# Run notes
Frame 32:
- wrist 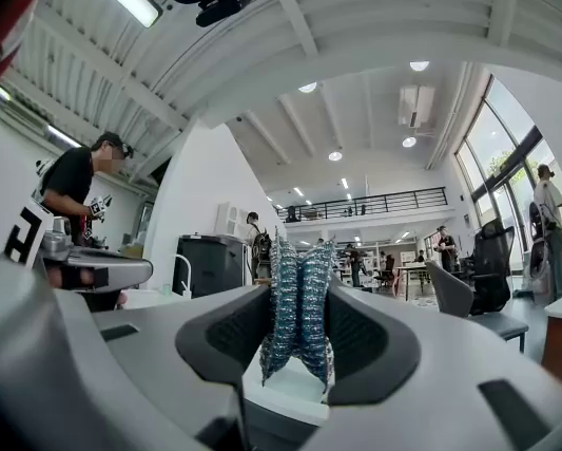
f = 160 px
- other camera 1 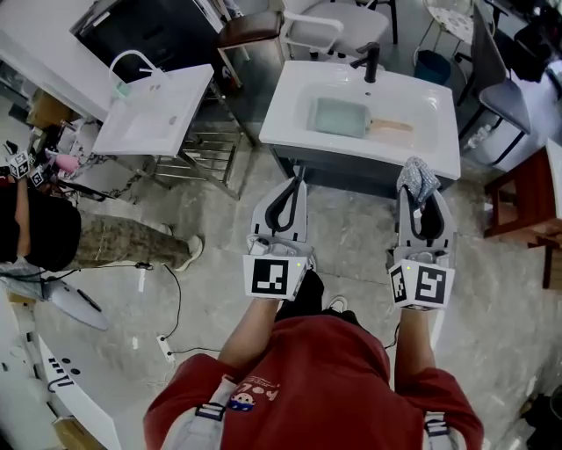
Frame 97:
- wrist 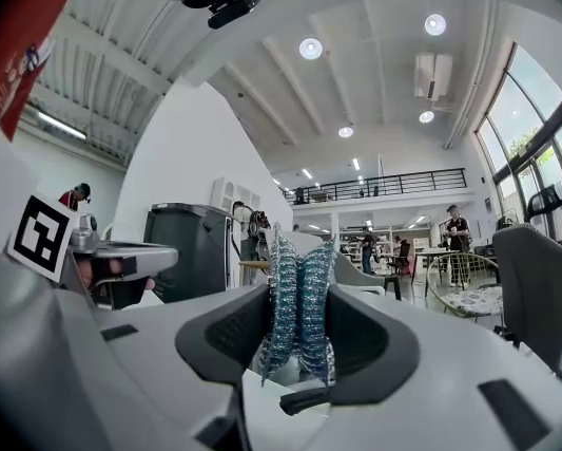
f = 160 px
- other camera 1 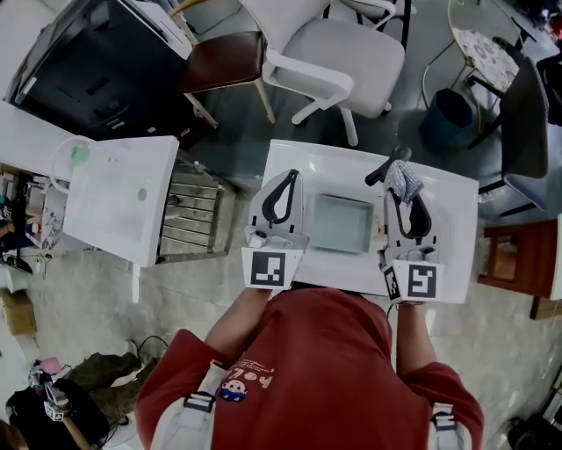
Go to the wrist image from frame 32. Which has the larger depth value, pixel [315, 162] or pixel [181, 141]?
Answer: Pixel [315, 162] is the more distant one.
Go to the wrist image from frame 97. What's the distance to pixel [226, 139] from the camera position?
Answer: Estimated at 8.5 feet.
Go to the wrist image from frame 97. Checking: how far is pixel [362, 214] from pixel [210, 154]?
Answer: Just about 15.2 feet.
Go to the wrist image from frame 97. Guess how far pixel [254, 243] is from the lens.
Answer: About 6.4 feet.
